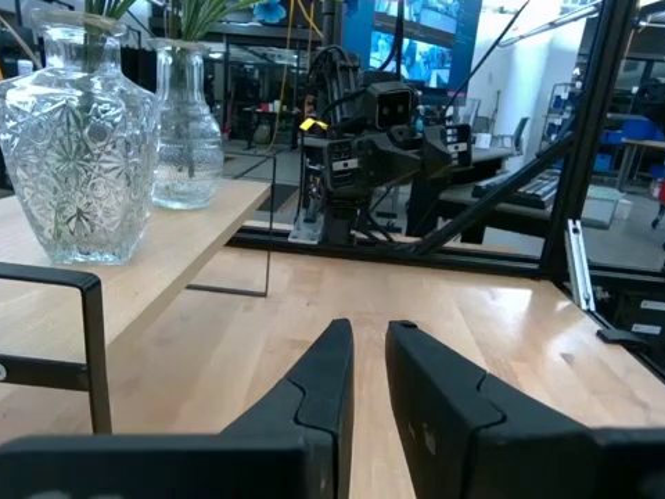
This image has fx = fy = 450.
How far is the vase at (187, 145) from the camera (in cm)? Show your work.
Real size: about 13.3 cm
Edges: (186, 41), (188, 208)
Apparent size = sqrt((188 - 186)^2 + (208 - 41)^2) = 167 px
Depth = focal length * real size / apparent size = 450 * 13.3 / 167 = 35.8 cm
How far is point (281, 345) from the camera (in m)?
0.49
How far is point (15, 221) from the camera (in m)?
0.30
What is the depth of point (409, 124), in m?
0.54
